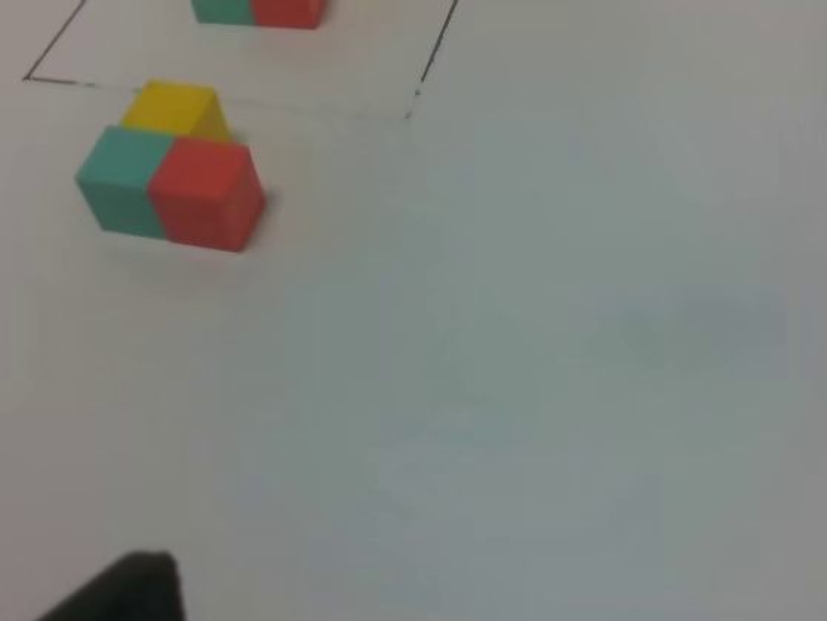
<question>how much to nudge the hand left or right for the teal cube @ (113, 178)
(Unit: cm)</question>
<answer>left 17.6</answer>
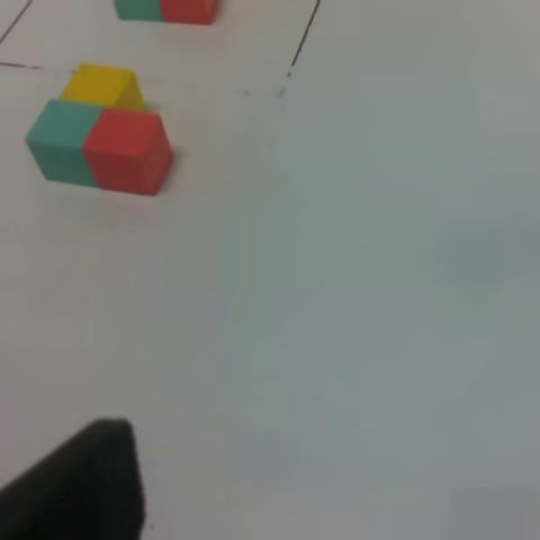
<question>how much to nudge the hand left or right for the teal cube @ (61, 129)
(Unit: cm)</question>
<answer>left 19.0</answer>
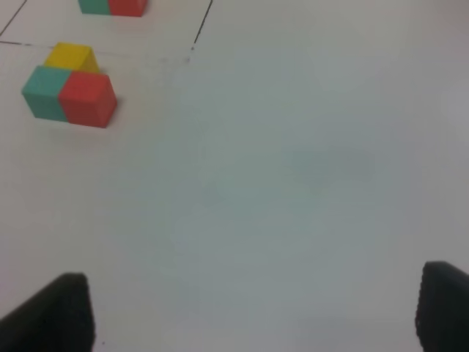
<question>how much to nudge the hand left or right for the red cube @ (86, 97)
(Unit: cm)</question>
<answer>left 14.3</answer>
